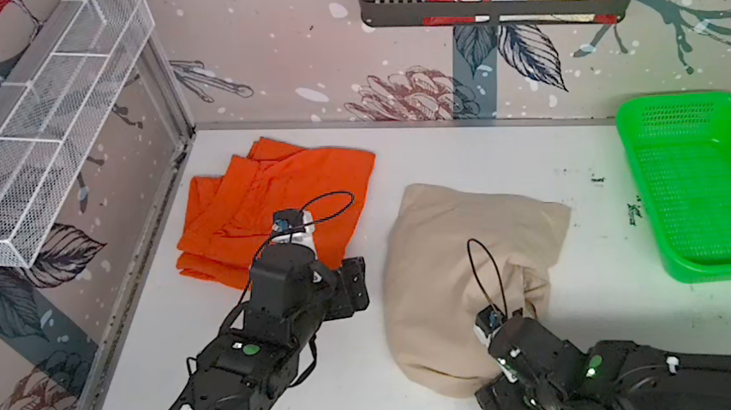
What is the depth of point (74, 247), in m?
0.93
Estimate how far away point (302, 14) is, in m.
1.08
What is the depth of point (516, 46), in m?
1.15
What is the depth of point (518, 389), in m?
0.77
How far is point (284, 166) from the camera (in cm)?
112.3
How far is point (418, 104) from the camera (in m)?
1.25
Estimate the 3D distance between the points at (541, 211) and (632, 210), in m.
0.17
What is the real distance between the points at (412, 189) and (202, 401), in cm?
62.0
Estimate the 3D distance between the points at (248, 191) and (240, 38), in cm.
27.9
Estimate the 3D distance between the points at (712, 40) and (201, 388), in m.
1.02
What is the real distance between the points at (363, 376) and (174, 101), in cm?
67.2
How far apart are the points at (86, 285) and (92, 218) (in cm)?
10.5
